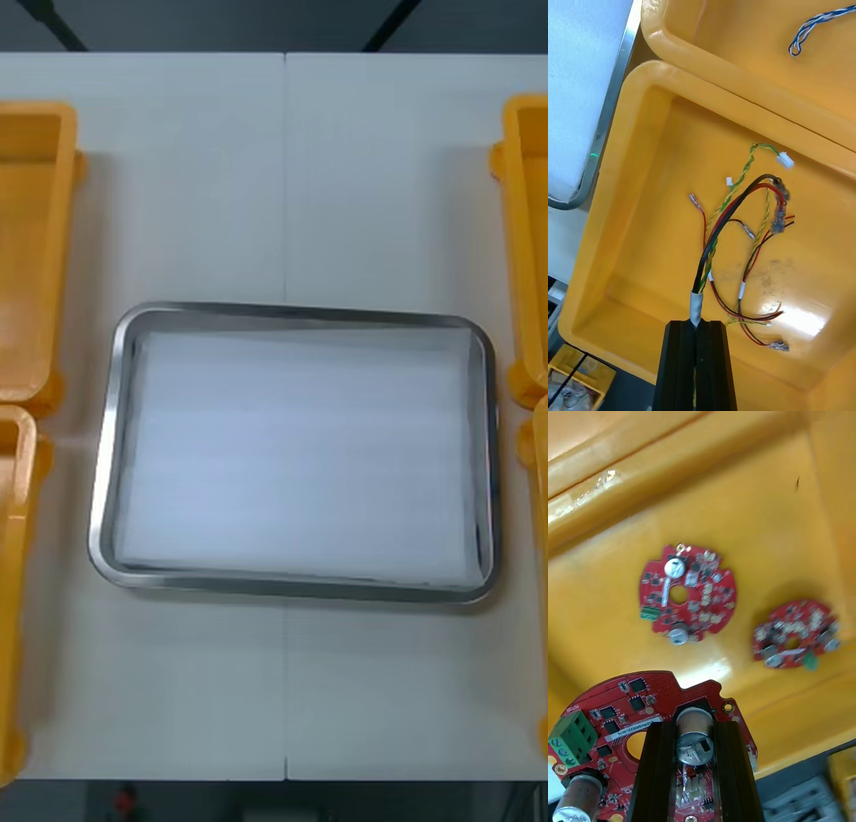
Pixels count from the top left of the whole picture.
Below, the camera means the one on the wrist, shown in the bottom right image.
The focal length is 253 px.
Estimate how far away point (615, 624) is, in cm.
24.8
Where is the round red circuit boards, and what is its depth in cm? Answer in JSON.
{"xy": [709, 598], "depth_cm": 23.0}
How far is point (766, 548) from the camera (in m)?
0.234
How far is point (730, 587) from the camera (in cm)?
23.0
